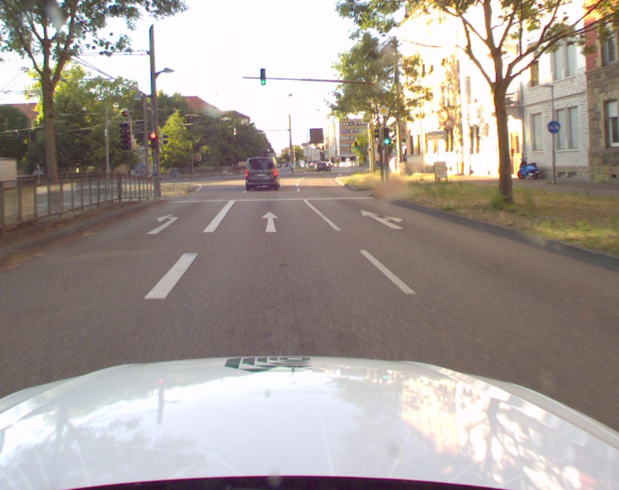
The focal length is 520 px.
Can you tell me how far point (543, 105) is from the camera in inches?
1114

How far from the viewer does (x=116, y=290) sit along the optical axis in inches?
256

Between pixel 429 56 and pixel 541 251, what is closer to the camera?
pixel 541 251

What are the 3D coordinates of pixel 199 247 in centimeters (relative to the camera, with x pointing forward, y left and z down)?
(981, 212, 3)

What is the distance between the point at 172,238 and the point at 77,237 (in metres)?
2.21

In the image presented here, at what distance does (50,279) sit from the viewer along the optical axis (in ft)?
23.3

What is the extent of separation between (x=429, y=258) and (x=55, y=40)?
11161 mm

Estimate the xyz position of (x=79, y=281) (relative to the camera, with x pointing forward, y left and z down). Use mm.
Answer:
(6974, 3146, 486)

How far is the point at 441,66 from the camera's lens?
138ft

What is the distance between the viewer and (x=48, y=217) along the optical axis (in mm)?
11590

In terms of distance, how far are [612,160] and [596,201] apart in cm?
929

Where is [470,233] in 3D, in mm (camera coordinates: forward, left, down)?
(11402, -3300, -297)

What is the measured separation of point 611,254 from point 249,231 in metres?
7.00

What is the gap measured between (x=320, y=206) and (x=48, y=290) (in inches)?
513

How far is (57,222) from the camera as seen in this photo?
1126 centimetres

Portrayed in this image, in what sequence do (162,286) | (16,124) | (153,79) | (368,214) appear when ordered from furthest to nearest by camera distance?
(16,124) → (153,79) → (368,214) → (162,286)

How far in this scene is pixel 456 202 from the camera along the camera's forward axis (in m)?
16.6

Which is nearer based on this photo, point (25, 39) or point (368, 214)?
point (25, 39)

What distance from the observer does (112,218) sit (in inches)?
550

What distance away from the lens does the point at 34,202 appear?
1066cm

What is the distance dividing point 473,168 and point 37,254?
34.1m

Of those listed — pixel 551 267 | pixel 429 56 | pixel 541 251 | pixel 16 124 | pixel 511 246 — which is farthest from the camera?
pixel 16 124
